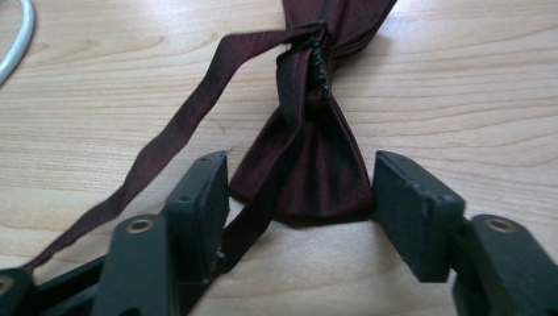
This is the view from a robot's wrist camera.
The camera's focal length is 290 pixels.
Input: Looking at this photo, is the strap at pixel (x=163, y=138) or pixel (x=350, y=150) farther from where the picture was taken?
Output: The strap at pixel (x=163, y=138).
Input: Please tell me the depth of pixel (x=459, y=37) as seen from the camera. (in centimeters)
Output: 13.3 cm.
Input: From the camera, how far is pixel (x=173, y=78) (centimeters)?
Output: 15.4 cm.
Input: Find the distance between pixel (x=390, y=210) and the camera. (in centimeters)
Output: 8.3 cm.
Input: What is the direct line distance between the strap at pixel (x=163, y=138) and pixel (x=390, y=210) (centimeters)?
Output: 10.0 cm.
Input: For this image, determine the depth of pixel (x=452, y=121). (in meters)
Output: 0.118 m.
